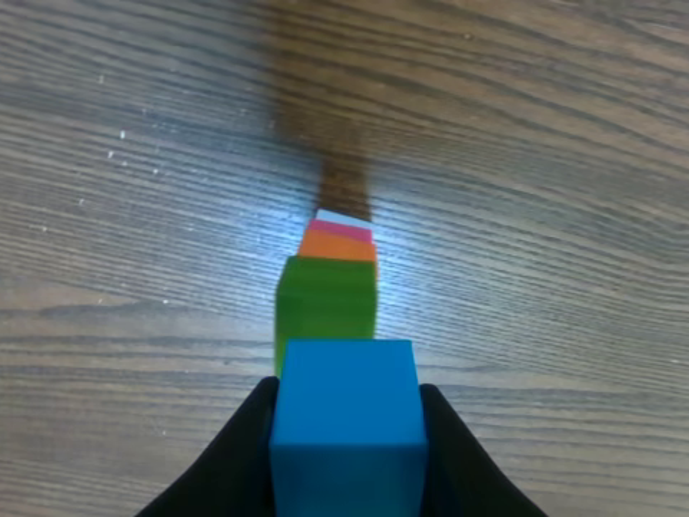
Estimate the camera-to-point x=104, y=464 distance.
27.2 centimetres.

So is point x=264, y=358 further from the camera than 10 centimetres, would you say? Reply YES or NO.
YES.

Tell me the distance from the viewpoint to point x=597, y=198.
21.0 centimetres.

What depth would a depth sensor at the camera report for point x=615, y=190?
20.9 centimetres.

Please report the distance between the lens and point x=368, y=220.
21.6 centimetres.

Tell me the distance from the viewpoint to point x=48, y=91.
19.9 centimetres.

